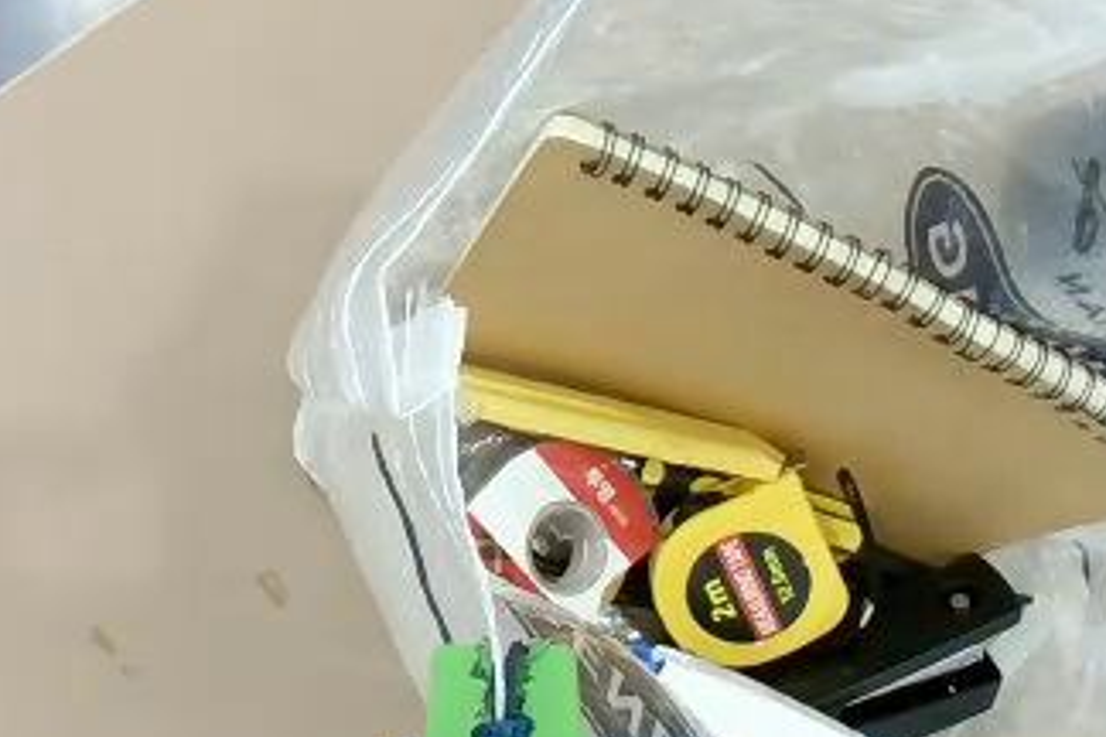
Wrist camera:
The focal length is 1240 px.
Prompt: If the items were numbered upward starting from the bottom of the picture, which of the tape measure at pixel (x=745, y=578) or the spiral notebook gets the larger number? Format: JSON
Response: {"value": "the spiral notebook"}

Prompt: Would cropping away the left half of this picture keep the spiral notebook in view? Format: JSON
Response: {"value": "yes"}

